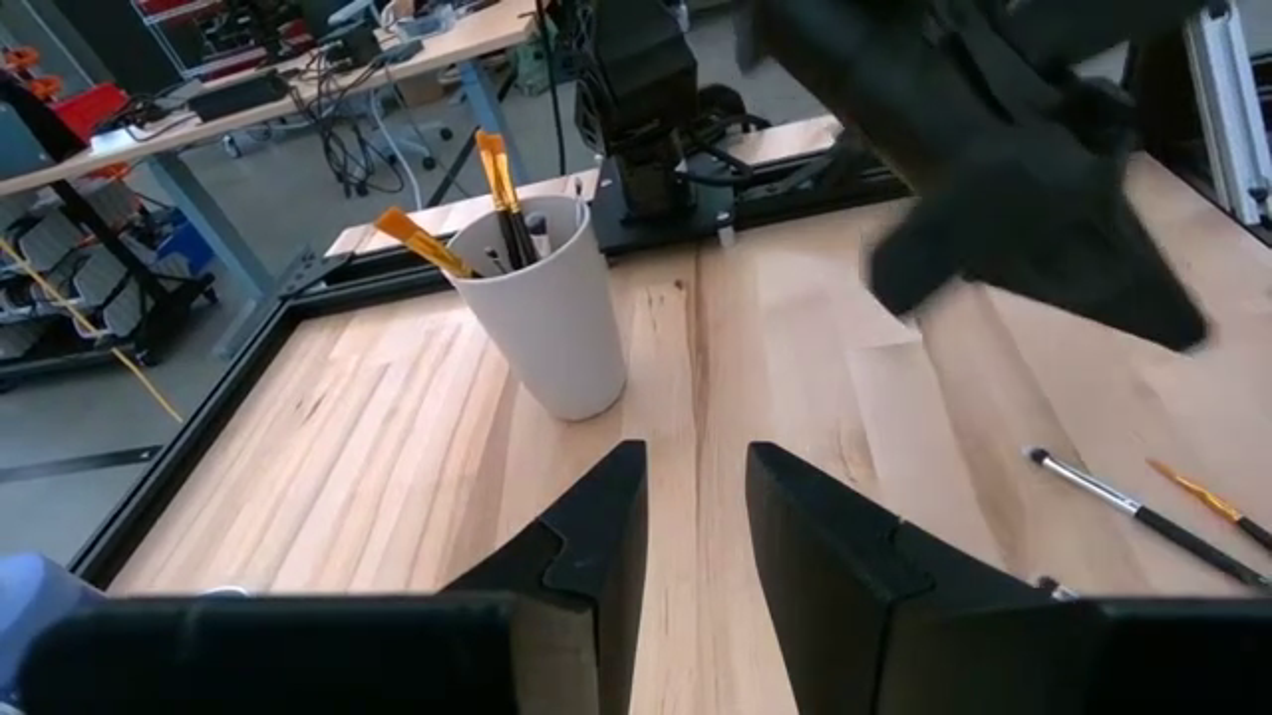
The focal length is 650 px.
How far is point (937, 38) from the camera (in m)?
0.221
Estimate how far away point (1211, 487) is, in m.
0.273
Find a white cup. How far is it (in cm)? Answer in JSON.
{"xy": [551, 300], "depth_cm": 33.9}
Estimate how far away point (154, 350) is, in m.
2.469
